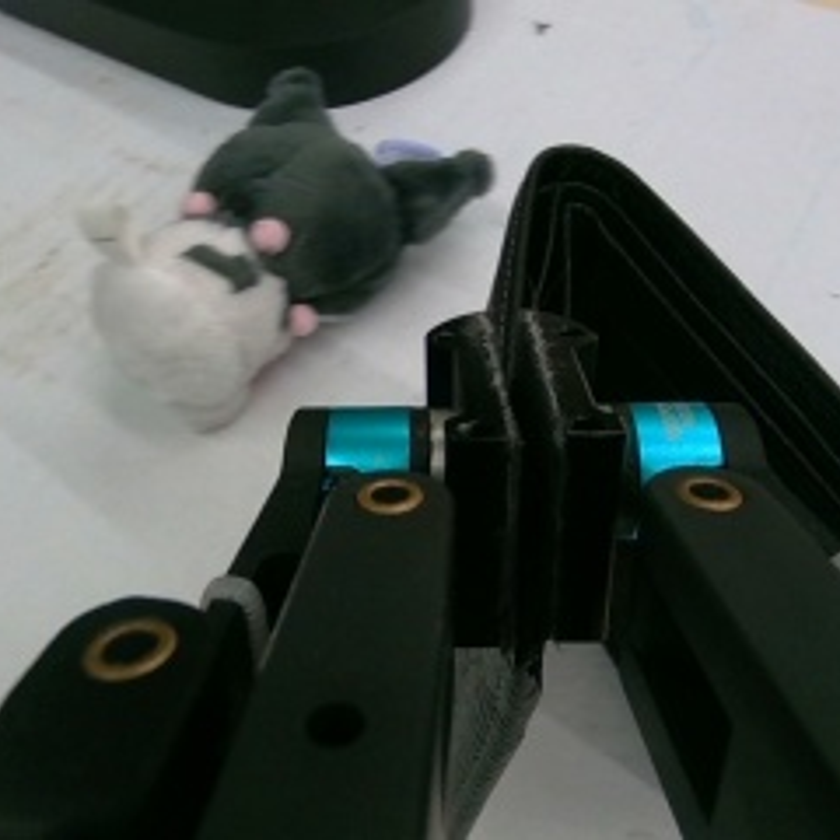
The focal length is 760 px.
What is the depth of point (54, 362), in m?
0.25
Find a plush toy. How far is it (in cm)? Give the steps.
Pixel: (302, 211)
Edges: (211, 157), (347, 312)
Apparent size = sqrt((347 - 211)^2 + (312 - 157)^2) = 206 px
Actual size: about 6.1 cm
Depth = focal length * actual size / apparent size = 760 * 6.1 / 206 = 22.5 cm
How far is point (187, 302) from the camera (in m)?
0.20
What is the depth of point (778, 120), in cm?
30.5
